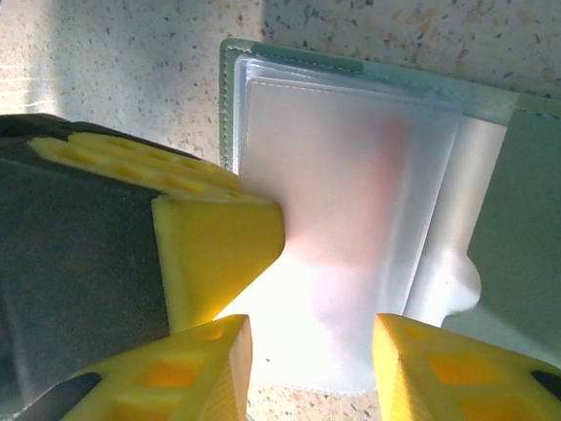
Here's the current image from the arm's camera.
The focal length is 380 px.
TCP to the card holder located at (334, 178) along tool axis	2.2 cm.
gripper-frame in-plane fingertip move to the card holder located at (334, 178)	0.6 cm right / 3.1 cm up.
